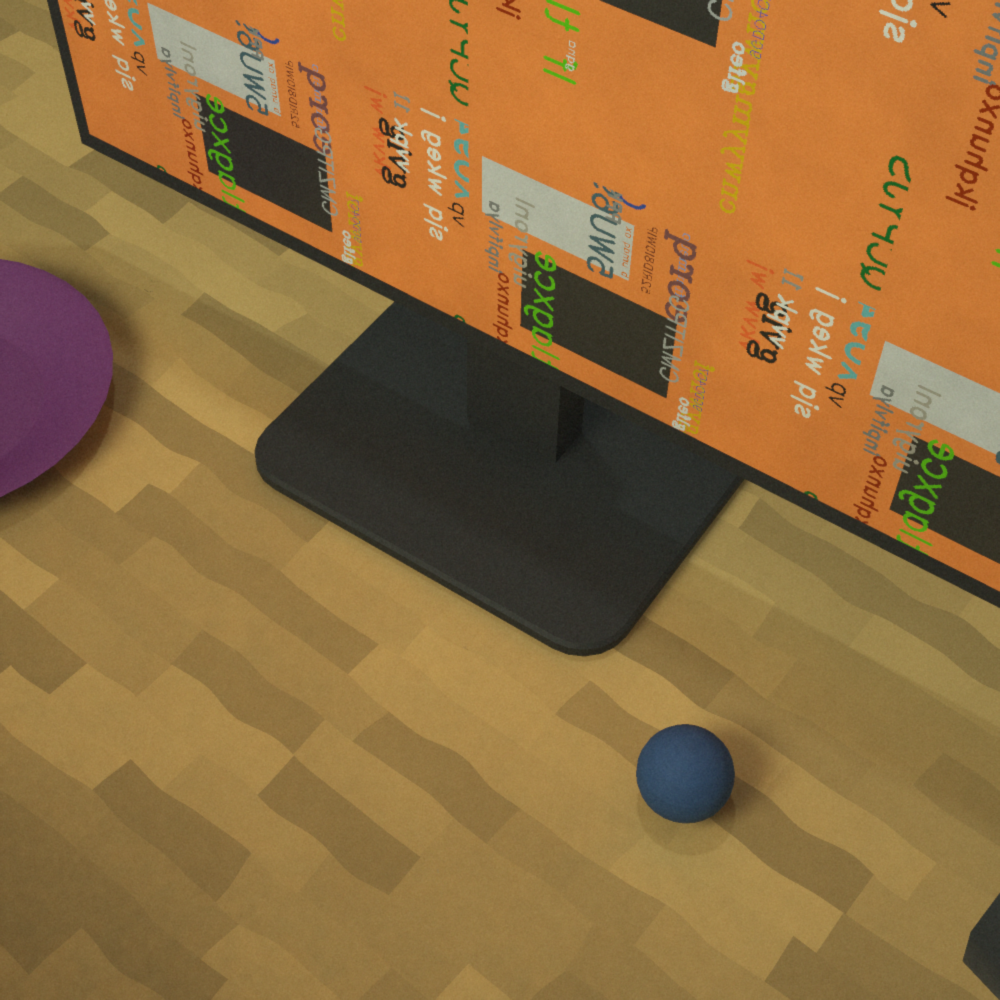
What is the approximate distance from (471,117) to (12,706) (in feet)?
1.115

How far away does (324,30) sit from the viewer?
2.271 feet

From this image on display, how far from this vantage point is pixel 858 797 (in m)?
0.725

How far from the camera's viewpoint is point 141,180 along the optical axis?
971mm

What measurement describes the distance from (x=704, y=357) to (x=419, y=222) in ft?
0.492

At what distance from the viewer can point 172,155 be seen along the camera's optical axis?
2.704 ft

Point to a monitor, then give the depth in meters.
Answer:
(603, 261), 0.688 meters

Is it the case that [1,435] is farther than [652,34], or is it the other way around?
[1,435]

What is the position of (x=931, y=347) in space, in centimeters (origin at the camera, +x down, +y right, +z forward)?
(-5.8, 16.3, 61.3)

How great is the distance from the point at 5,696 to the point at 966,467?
441mm

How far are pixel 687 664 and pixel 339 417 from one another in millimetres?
225

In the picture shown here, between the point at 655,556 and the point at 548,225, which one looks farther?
the point at 655,556

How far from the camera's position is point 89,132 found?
855 millimetres

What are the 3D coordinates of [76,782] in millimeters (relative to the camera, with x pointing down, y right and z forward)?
(126, -189, 725)

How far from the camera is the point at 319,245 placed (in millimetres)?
802

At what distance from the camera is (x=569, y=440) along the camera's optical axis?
83.1cm

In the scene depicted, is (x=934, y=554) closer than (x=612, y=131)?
No

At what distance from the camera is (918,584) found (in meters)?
0.797
